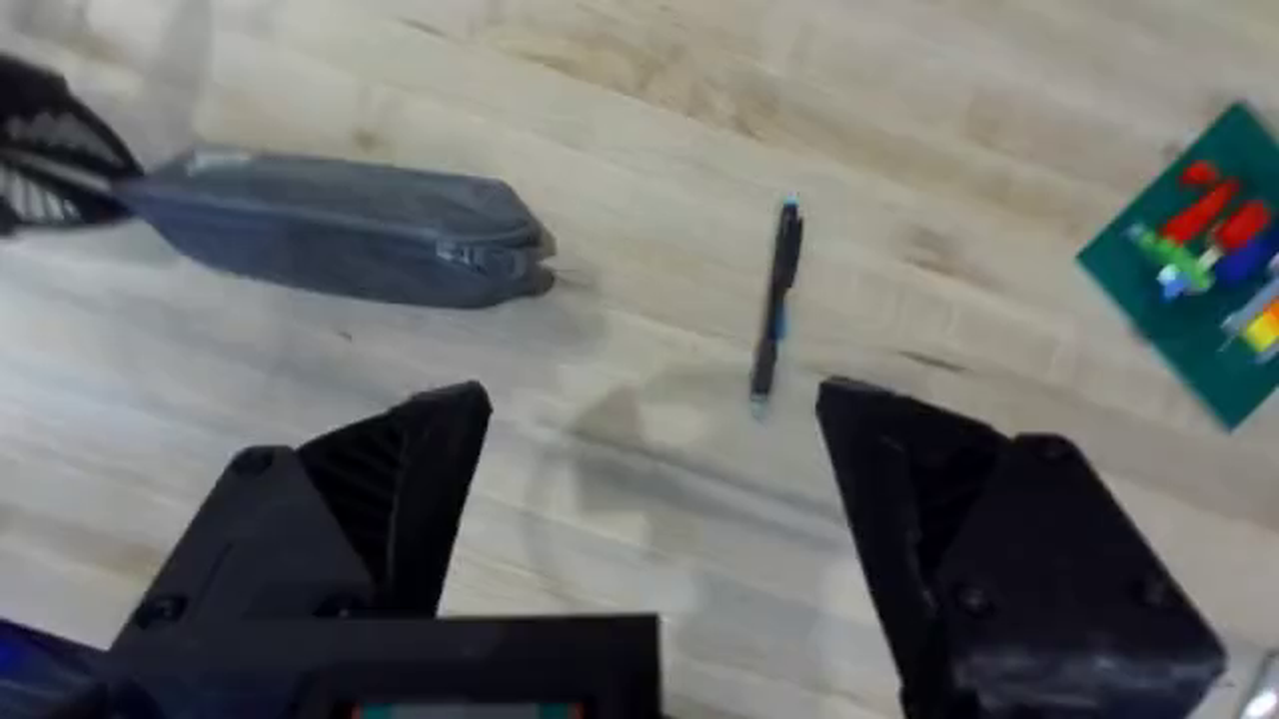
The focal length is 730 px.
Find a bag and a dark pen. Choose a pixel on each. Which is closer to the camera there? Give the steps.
Bag: at (330, 224), depth ≈ 38.4 cm
Dark pen: at (778, 302), depth ≈ 48.5 cm
Comparison: 38.4 < 48.5
Answer: bag
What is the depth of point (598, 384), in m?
0.481
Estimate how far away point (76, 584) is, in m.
0.461
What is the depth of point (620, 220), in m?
0.485
